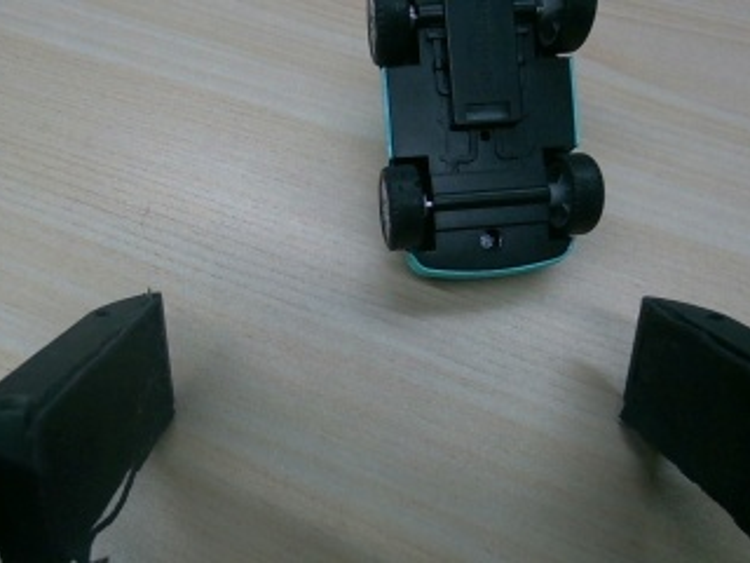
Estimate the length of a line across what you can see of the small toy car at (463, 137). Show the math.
Physical size ~ 3.8 cm
Edge pixels: (387, 141), (574, 133)
Size in the image = sqrt((574 - 387)**2 + (141 - 133)**2) = 187 px
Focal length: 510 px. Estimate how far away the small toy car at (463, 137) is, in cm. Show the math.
Depth = focal length * physical size / size in the image = 510 * 3.8 / 187 = 10.4 cm
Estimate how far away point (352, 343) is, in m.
0.105
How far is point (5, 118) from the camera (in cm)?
13.6
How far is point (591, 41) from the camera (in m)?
0.149
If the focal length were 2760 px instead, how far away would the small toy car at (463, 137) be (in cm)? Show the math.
Depth = focal length * physical size / size in the image = 2760 * 3.8 / 187 = 56.1 cm
